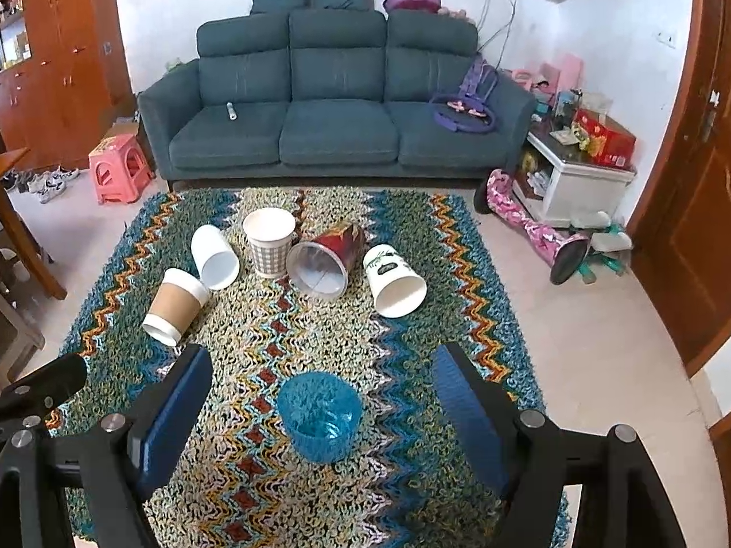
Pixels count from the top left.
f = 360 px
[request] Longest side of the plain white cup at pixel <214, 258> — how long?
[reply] approximately 9.7 centimetres
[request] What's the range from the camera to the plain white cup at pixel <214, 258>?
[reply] approximately 46.9 centimetres
